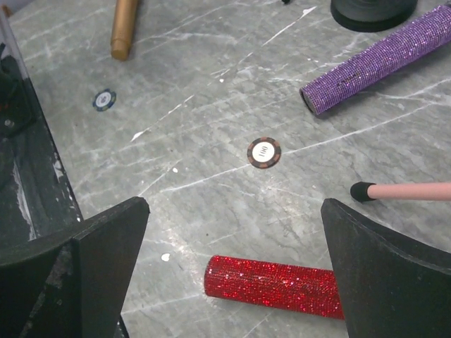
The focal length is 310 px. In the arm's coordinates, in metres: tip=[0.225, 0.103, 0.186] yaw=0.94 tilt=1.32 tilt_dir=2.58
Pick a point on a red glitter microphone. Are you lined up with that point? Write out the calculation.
Red glitter microphone: at (293, 288)
Where the gripper would land if lowered straight down: (283, 261)
Gap right in the picture ≈ 0.012 m
Gap up in the picture ≈ -0.028 m
Picture right, in the arm's axes = (cos(yaw), sin(yaw)) = (cos(0.94), sin(0.94)) = (0.590, 0.808)
Picture up, in the arm's axes = (-sin(yaw), cos(yaw)) = (-0.808, 0.590)
Move = gap right × picture right + gap up × picture up = 0.012 × (0.590, 0.808) + (-0.028) × (-0.808, 0.590) = (0.030, -0.007) m
Target = tip + move = (0.225, 0.103) + (0.030, -0.007) = (0.255, 0.096) m
Length of the move = √(0.030² + (-0.007)²) = 0.031 m
Lined up (within 0.02 m)? 0.031 ≥ 0.02, so no
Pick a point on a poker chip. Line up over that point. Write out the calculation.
Poker chip: at (263, 151)
Where the gripper would land if lowered straight down: (283, 261)
Gap right in the picture ≈ -0.017 m
Gap up in the picture ≈ 0.125 m
Picture right, in the arm's axes = (cos(yaw), sin(yaw)) = (cos(0.94), sin(0.94)) = (0.590, 0.808)
Picture up, in the arm's axes = (-sin(yaw), cos(yaw)) = (-0.808, 0.590)
Move = gap right × picture right + gap up × picture up = -0.017 × (0.590, 0.808) + 0.125 × (-0.808, 0.590) = (-0.111, 0.060) m
Target = tip + move = (0.225, 0.103) + (-0.111, 0.060) = (0.114, 0.163) m
Length of the move = √((-0.111)² + 0.060²) = 0.126 m
Lined up to begin with (within 0.02 m)? 0.126 ≥ 0.02, so no
